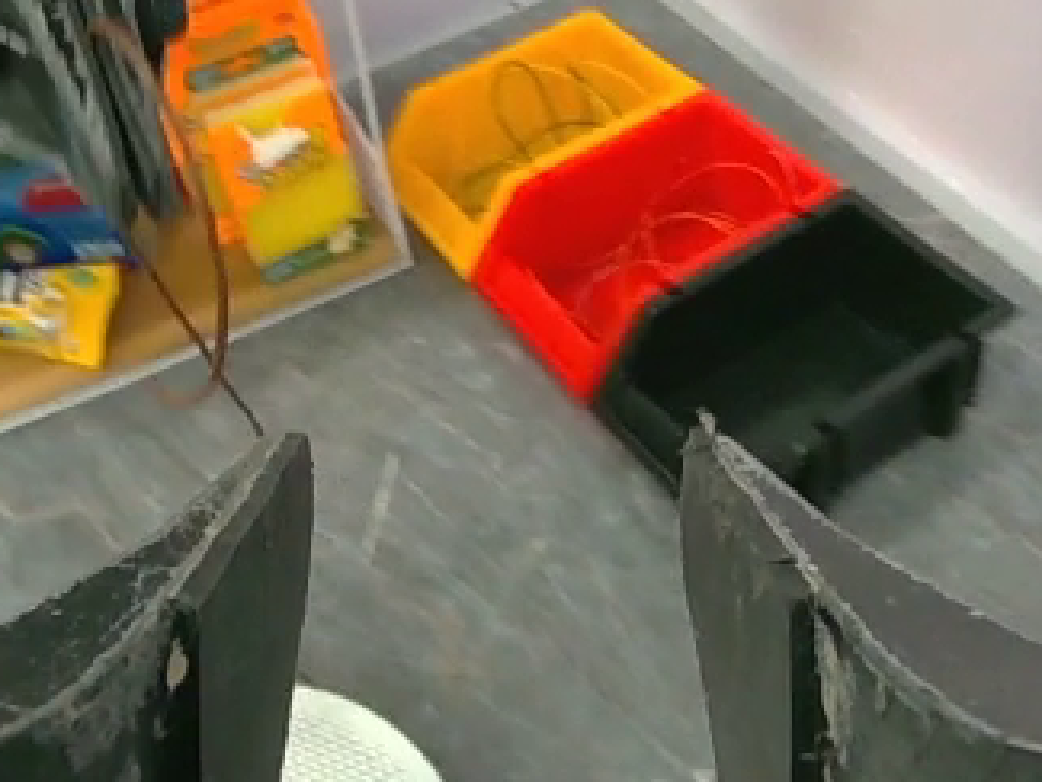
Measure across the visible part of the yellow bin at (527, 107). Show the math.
True size ≈ 18.5 cm
Edges: (408, 211), (627, 32)
Apparent size = √((627 − 408)² + (211 − 32)²) = 283 px
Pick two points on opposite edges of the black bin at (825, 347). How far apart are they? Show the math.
True size ≈ 18.6 cm
Edges: (643, 458), (965, 272)
Apparent size = √((965 − 643)² + (458 − 272)²) = 372 px
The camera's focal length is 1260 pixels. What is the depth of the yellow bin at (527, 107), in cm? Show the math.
Distance = focal length × true size / apparent size = 1260 × 18.5 / 283 = 82.4 cm
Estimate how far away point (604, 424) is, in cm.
67.3
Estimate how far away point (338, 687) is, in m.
0.593
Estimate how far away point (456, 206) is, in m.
0.753
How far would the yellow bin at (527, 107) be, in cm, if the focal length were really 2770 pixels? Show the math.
Distance = focal length × true size / apparent size = 2770 × 18.5 / 283 = 181.1 cm
